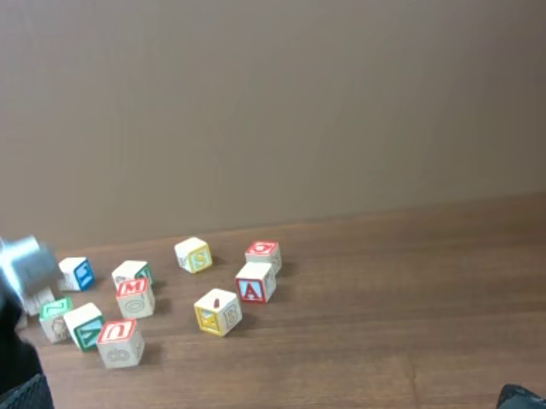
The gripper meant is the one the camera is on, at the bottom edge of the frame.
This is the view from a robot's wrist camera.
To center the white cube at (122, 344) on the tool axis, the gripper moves 5in left and 7in down.
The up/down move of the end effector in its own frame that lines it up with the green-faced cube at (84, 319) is 7in down.
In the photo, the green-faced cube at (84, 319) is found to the left of the gripper.
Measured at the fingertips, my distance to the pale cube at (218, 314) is 13in.
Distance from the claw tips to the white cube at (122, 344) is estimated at 13in.
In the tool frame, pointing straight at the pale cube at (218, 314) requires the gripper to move down.
